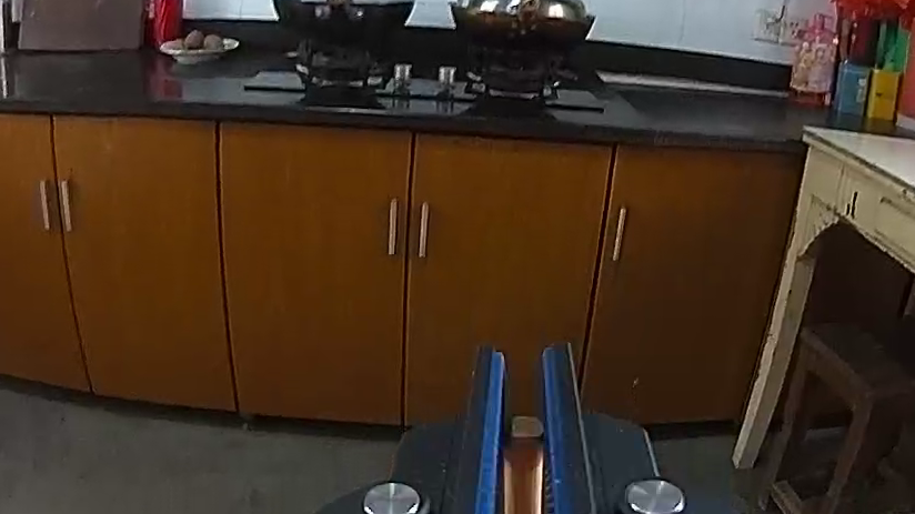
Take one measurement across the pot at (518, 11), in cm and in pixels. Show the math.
True size ~ 29.0 cm
Opposite edges: (450, 5), (587, 11)
Apparent size = sqrt((587 - 450)**2 + (11 - 5)**2) = 137 px
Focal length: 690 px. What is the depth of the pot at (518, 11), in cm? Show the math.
Distance = focal length * true size / apparent size = 690 * 29.0 / 137 = 146.1 cm
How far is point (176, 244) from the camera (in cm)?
123.0
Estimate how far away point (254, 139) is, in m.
1.19
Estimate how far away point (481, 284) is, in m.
1.33
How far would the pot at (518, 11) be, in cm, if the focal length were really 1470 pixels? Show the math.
Distance = focal length * true size / apparent size = 1470 * 29.0 / 137 = 311.2 cm
